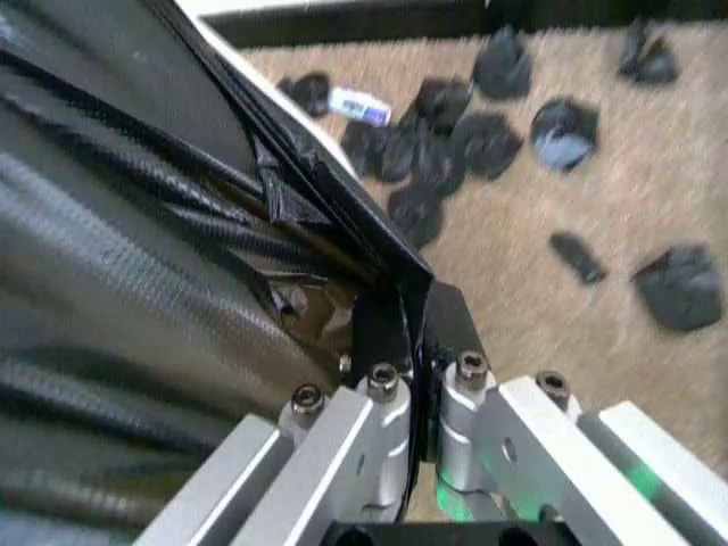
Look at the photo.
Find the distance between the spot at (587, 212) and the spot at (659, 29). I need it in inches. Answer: 7.0 inches
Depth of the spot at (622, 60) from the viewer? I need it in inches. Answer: 15.6 inches
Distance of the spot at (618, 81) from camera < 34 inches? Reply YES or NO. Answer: YES
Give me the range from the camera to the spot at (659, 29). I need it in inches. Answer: 15.4 inches
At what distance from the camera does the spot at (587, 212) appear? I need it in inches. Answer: 14.5 inches
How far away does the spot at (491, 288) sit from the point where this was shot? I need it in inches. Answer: 14.8 inches
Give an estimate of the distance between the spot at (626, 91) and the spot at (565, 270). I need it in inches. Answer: 6.6 inches
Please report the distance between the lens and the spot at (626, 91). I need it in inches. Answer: 15.3 inches
